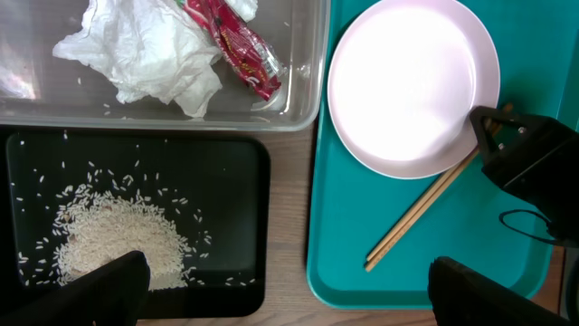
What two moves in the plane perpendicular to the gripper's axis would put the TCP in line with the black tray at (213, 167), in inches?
To line the gripper up with the black tray at (213, 167) in its own frame, it should move 3.2 in left and 2.7 in down.
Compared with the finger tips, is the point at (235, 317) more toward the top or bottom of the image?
The point at (235, 317) is nearer the bottom of the image than the finger tips.
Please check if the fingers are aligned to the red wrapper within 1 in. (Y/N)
N
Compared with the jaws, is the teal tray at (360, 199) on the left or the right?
Measured against the claw, the teal tray at (360, 199) lies right.
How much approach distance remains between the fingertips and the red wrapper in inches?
Ignoring sideways offset, the red wrapper is ahead of the fingertips along the gripper's axis by 8.3 in.
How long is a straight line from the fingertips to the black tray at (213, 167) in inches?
The black tray at (213, 167) lies roughly 9.1 in from the fingertips.
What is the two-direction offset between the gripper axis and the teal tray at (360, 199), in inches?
To line the gripper up with the teal tray at (360, 199) in its own frame, it should move 3.1 in right and 4.4 in down.
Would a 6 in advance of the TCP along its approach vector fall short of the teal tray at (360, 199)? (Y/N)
Y
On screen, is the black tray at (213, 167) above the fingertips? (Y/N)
Y.
